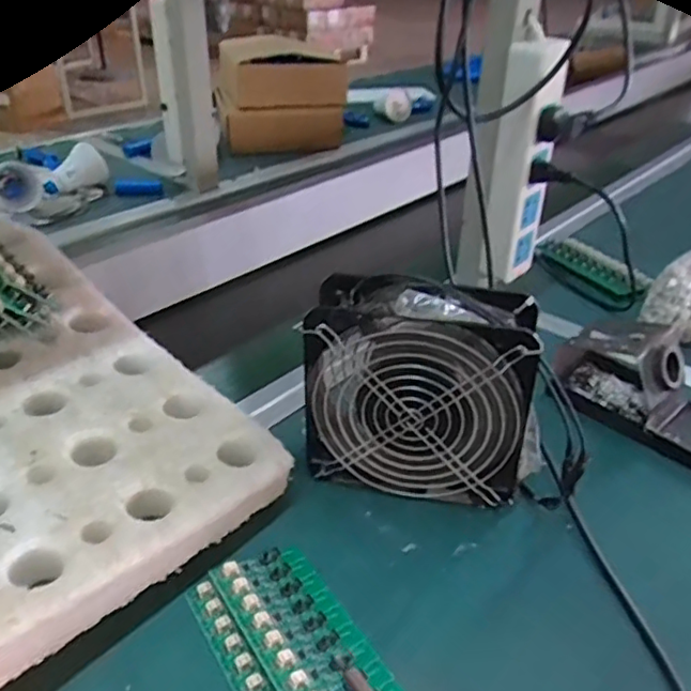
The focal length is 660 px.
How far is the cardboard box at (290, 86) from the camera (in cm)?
120.0
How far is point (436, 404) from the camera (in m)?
0.435
